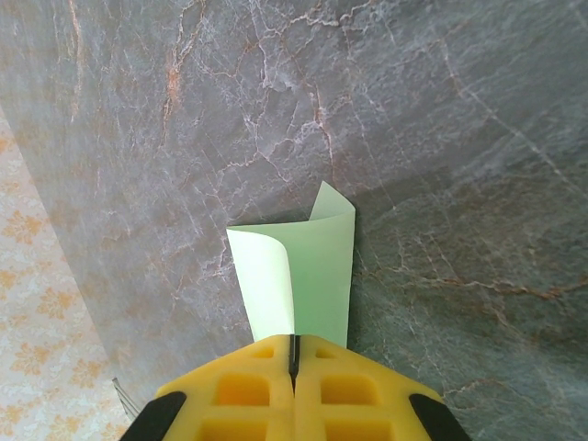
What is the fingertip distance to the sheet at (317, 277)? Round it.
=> Approximately 3 centimetres.
